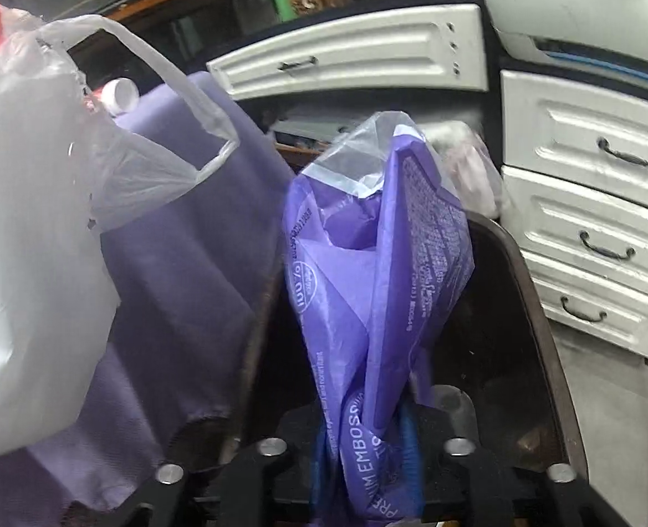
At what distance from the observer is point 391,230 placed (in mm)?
82

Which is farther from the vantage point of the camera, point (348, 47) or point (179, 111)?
point (348, 47)

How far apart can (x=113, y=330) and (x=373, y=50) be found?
1.940 feet

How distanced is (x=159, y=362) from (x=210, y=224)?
0.116m

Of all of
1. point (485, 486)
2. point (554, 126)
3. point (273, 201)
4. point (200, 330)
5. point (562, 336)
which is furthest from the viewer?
point (562, 336)

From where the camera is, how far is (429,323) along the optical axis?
0.088 m

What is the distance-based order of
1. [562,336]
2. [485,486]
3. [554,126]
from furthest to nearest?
[562,336] → [554,126] → [485,486]

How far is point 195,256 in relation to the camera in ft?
0.761

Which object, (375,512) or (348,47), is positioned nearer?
(375,512)

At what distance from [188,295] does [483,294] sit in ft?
0.830

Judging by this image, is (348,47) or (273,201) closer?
(273,201)

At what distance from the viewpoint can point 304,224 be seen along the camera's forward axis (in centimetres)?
9.8

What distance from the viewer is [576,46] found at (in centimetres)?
28.9

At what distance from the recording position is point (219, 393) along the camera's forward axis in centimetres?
23.7

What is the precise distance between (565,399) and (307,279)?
163 millimetres

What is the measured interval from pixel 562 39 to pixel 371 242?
0.461 metres

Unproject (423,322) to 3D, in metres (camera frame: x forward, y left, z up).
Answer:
(0.086, -0.026, -0.015)

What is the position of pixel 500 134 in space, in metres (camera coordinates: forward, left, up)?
(0.496, -0.292, 0.228)

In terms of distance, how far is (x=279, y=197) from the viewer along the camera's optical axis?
0.366 meters

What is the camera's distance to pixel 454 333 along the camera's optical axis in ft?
1.225

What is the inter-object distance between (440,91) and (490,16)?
22.8 cm

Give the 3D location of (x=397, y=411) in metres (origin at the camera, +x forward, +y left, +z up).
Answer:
(0.087, -0.020, -0.041)

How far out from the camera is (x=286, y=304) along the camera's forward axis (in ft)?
0.972
